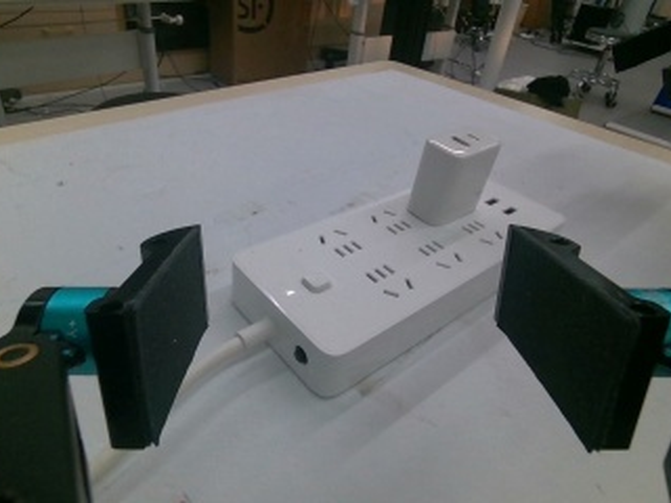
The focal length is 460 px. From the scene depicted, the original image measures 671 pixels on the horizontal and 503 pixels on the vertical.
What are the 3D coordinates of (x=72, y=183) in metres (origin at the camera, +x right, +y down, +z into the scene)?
(-0.202, -0.052, 0.337)

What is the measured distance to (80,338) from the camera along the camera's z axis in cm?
7.8

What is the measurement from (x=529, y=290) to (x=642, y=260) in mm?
306

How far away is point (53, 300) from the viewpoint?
0.081 m

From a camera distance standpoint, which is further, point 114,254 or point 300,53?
point 300,53

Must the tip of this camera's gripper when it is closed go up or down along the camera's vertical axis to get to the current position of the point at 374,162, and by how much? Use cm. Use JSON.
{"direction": "up", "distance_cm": 9.0}

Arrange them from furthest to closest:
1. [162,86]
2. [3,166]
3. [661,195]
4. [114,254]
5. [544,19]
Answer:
1. [544,19]
2. [162,86]
3. [661,195]
4. [3,166]
5. [114,254]

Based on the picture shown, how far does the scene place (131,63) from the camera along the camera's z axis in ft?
5.957

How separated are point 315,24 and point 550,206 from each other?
2.820 m

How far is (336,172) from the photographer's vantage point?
400 mm

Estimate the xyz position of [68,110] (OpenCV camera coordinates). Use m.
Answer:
(-1.288, -0.681, 2.116)

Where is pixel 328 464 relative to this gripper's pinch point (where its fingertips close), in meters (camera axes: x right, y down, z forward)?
(-0.007, 0.080, 0.073)

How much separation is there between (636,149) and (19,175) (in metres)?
0.634

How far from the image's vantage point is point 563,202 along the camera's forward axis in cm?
40.8

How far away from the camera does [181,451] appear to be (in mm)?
182

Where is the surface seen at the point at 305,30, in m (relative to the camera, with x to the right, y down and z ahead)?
(-0.186, -1.333, 2.729)

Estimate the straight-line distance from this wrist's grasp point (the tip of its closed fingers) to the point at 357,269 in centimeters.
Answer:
13.0

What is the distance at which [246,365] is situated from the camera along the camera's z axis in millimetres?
221

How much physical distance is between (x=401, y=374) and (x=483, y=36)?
3.305 metres

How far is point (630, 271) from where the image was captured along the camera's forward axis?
331mm

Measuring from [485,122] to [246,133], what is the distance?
29.1 cm

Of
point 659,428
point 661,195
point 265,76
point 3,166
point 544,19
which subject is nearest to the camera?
point 659,428

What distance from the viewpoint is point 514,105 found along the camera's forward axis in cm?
62.6

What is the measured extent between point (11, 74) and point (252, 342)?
6.075ft

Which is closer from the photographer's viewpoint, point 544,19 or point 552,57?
point 552,57

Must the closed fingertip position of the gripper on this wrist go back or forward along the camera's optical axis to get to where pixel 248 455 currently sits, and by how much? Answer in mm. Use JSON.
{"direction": "forward", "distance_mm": 71}
